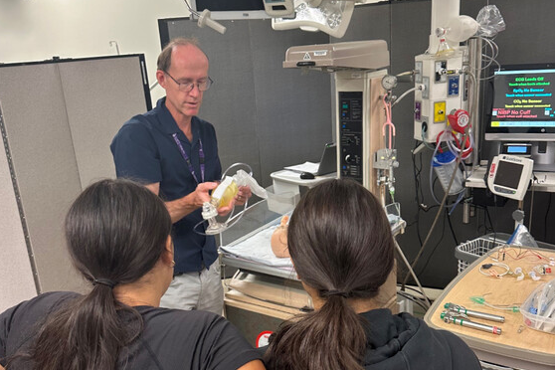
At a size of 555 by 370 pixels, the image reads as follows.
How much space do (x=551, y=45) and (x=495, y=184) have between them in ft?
3.22

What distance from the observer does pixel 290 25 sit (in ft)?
7.29

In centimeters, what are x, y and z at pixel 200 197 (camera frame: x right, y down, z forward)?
(-28, 5, 180)

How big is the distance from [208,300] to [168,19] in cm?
210

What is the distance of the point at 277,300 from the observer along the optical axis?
2.10 meters

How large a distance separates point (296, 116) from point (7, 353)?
9.79 feet

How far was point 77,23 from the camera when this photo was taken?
3.78 m

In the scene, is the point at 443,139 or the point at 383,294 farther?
the point at 443,139

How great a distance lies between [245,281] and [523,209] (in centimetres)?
197

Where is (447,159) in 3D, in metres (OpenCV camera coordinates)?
(0.96, -0.14, 2.84)

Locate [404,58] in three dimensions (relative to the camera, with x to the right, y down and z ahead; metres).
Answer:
(0.83, -0.83, 3.29)

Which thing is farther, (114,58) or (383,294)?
(114,58)

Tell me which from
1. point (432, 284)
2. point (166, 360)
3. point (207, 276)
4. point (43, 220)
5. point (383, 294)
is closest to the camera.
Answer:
point (166, 360)

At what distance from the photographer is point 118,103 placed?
2899mm

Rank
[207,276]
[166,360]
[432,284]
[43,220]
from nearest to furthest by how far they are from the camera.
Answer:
[166,360]
[207,276]
[43,220]
[432,284]

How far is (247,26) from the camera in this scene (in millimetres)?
3537

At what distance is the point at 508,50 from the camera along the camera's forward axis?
3.04m

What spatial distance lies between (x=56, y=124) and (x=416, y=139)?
2.09 metres

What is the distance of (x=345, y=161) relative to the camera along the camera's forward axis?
2153 millimetres

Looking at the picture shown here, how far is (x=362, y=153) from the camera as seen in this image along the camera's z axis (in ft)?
6.86

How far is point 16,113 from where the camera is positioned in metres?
2.41

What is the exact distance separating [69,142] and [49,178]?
237 mm

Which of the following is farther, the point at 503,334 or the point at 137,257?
the point at 503,334
